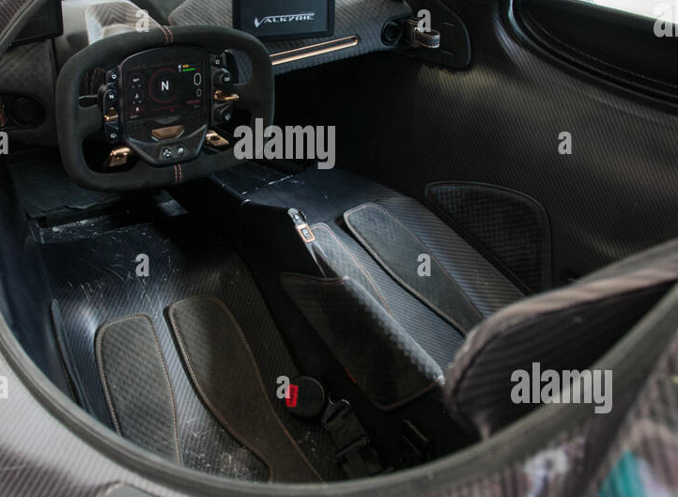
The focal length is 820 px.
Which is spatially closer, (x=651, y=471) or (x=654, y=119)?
(x=651, y=471)

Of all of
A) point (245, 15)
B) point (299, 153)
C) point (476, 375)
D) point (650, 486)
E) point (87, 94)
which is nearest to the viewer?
point (650, 486)

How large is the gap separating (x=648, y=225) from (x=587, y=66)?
44 cm

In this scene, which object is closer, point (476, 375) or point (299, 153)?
point (476, 375)

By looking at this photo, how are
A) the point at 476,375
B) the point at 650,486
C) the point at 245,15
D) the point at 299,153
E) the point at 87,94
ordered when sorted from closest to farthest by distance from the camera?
the point at 650,486 < the point at 476,375 < the point at 87,94 < the point at 245,15 < the point at 299,153

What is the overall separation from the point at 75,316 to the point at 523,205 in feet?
4.08

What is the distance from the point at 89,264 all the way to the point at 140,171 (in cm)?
47

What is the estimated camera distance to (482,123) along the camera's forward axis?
7.59 ft

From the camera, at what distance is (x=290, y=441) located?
2047mm

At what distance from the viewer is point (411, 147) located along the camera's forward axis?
248cm

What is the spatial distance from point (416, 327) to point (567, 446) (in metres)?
1.33

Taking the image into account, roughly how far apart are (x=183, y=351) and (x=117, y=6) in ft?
3.05

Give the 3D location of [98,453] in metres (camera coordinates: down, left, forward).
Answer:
(0.24, 0.29, 0.97)

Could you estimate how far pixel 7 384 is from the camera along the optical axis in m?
1.05

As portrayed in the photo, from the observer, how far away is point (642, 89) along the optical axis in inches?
79.7

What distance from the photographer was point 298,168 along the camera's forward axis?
2.56 meters

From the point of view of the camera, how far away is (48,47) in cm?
196

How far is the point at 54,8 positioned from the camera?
1.80m

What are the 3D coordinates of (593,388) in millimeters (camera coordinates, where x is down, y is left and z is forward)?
(124, -226, 758)

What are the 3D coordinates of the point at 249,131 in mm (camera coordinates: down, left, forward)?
(-310, 237, 2122)

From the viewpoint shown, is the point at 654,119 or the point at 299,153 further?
the point at 299,153

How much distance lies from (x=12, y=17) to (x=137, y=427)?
40.7 inches

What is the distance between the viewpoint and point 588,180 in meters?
2.11
